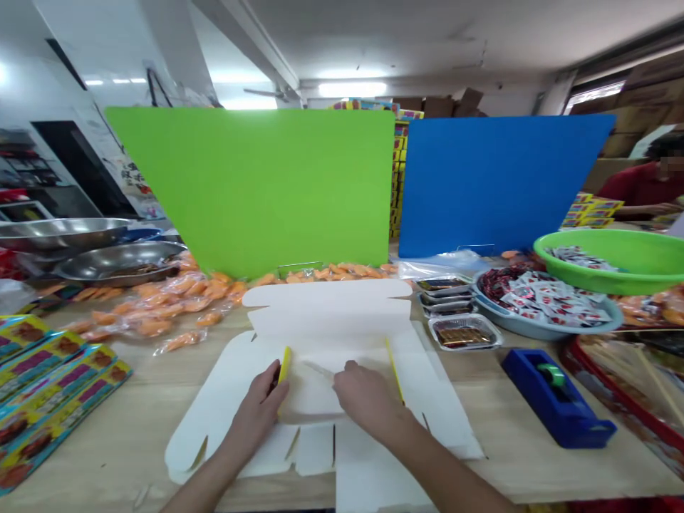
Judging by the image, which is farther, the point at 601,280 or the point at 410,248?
the point at 410,248

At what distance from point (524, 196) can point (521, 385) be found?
759 mm

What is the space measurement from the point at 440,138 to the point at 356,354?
0.770 m

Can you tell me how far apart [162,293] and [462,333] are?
771 millimetres

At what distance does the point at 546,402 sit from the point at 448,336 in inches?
7.00

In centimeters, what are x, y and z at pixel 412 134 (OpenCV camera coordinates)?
(20.3, -46.2, 62.5)

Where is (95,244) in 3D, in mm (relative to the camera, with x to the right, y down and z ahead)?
(-976, -65, 964)

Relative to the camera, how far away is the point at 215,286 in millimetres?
700

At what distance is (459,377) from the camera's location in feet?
1.346

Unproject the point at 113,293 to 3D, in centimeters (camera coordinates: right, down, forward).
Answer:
(-75.5, 16.5, 80.2)

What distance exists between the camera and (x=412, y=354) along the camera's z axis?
1.415 feet

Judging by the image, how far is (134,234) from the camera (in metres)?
1.130

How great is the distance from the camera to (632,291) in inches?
17.87

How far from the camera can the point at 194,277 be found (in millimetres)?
720

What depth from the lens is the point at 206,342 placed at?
0.546 m

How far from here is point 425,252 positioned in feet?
2.914

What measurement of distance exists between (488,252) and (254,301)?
919mm

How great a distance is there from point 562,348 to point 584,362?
78mm

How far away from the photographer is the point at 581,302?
0.468 m
